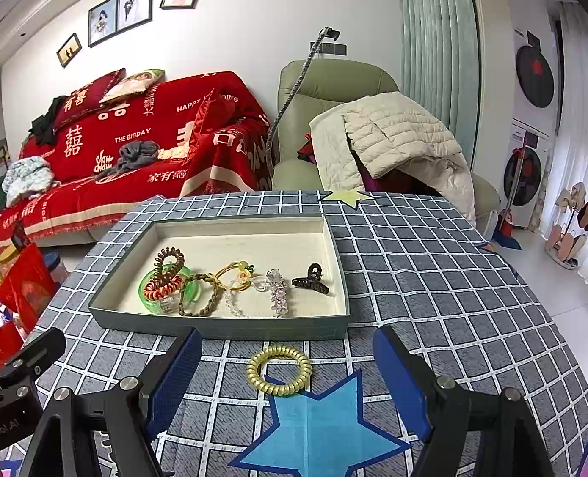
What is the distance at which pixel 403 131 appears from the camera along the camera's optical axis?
694 millimetres

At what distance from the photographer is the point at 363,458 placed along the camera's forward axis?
138 mm

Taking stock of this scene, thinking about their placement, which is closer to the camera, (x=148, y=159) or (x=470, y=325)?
(x=470, y=325)

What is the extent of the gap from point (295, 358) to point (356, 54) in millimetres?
2005

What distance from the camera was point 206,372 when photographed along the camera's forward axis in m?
0.207

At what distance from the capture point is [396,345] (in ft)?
0.296

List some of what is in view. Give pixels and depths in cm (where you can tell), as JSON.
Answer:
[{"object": "yellow coil hair tie", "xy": [280, 371]}, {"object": "grey tray", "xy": [226, 326], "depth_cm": 22.8}, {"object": "blue star", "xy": [319, 438], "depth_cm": 15.6}]

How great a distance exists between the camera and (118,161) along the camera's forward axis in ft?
4.441

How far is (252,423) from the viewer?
16.7 cm

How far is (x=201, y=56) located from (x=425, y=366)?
211.4cm

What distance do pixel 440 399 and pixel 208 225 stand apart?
0.402 m

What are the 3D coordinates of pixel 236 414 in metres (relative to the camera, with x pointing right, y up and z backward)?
(-0.047, -0.143, -0.174)

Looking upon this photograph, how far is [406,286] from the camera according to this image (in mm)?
307

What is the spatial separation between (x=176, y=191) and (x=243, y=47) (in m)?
1.245

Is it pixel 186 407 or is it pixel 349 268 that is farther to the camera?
pixel 349 268

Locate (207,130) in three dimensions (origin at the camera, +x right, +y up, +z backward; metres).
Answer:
(-0.409, 0.528, -1.135)

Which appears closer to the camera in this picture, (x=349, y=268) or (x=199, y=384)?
(x=199, y=384)

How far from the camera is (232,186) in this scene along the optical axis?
103.7cm
